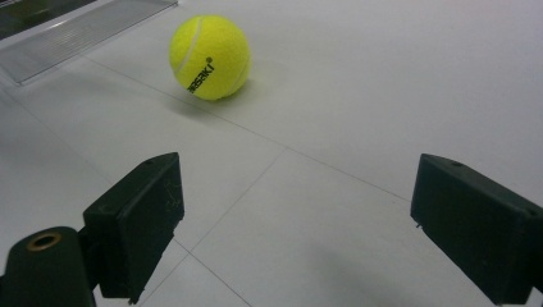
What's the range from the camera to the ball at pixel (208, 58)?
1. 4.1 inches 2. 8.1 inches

2. 8.1 inches

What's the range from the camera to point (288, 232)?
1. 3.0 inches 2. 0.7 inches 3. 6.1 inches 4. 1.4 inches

3. 6.1 inches

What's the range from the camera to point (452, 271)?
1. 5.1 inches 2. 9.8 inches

1. 5.1 inches

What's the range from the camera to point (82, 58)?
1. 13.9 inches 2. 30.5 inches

1. 13.9 inches

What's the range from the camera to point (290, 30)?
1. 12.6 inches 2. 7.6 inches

1. 12.6 inches

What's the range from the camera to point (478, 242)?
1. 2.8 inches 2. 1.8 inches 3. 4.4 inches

1. 2.8 inches

